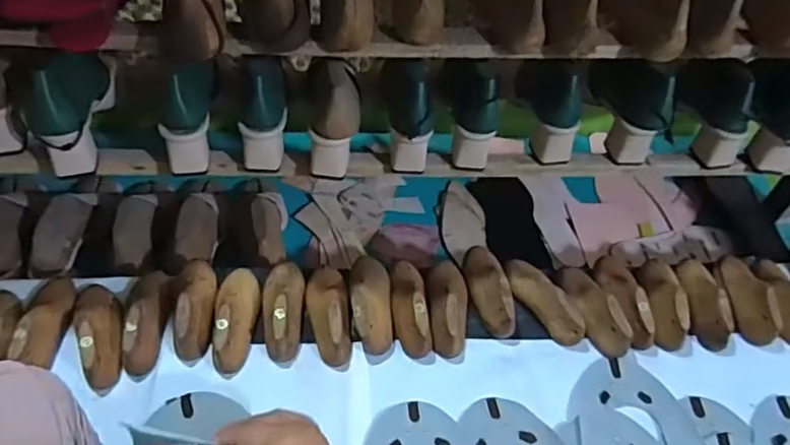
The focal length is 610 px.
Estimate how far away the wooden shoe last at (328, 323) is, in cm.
74.7
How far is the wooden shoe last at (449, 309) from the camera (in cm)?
76.0
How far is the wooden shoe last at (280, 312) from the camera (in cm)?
74.3
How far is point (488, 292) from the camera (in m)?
0.762
